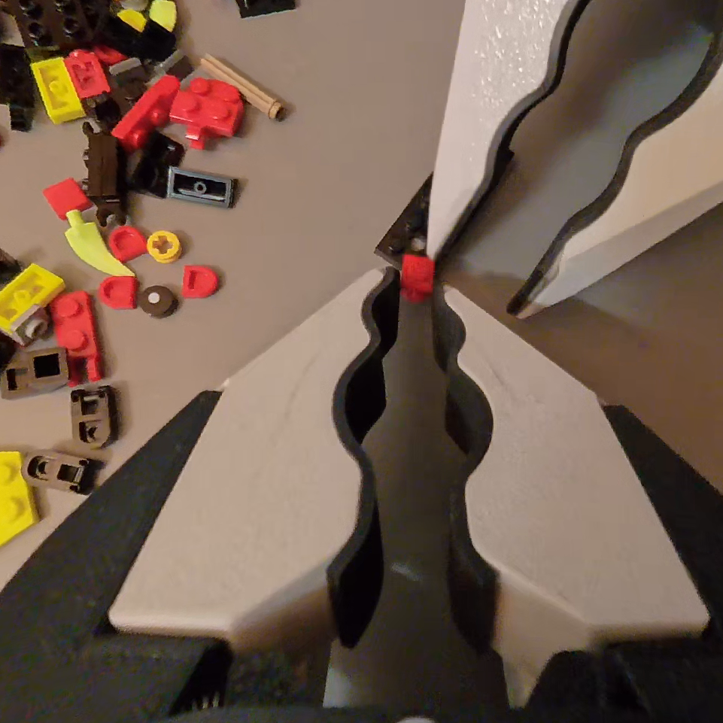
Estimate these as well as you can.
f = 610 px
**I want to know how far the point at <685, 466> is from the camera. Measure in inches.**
3.1 inches.

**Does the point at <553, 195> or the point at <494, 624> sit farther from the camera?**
The point at <553, 195>.

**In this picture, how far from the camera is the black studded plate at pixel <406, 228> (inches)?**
6.3 inches.

